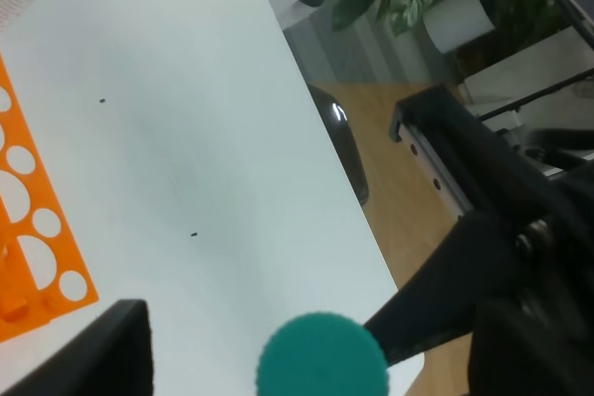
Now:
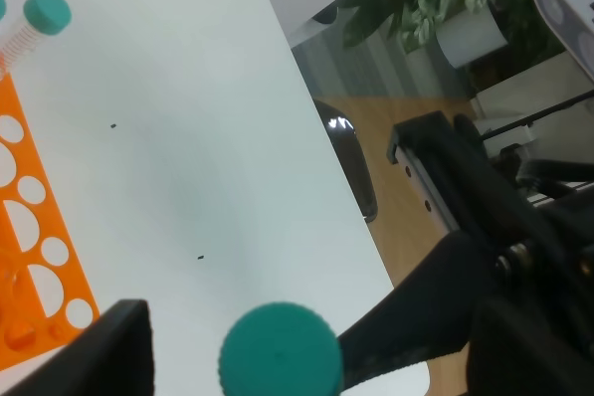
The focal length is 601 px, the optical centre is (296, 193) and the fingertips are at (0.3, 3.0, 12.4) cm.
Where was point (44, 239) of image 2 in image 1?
[35, 210]
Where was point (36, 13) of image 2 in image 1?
out of view
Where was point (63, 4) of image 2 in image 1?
out of view
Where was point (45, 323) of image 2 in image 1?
[38, 296]
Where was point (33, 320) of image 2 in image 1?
[26, 293]
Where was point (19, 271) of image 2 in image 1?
[9, 242]
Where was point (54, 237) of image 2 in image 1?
[45, 208]
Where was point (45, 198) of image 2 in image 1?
[35, 168]
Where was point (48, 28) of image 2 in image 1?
out of view
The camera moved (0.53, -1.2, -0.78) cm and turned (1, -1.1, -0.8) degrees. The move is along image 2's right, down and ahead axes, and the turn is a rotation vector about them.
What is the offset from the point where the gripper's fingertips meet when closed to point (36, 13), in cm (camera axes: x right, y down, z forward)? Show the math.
Same point in image 1: out of view, so can't triangulate
Depth ≈ 30.2 cm
Right of the camera ≈ -12.9 cm
Down from the camera ≈ -8.9 cm
From the fingertips = (right, down, depth) - fingertips = (-12.9, -8.9, 30.2) - (0.3, 3.0, 12.4) = (-13.2, -11.9, 17.8) cm
Between the fingers? no
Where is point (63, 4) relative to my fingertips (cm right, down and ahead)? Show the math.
Same point in image 1: out of view, so can't triangulate
Depth ≈ 31.7 cm
Right of the camera ≈ -12.1 cm
Down from the camera ≈ -9.9 cm
From the fingertips = (right, down, depth) - fingertips = (-12.1, -9.9, 31.7) - (0.3, 3.0, 12.4) = (-12.4, -12.9, 19.3) cm
Between the fingers? no
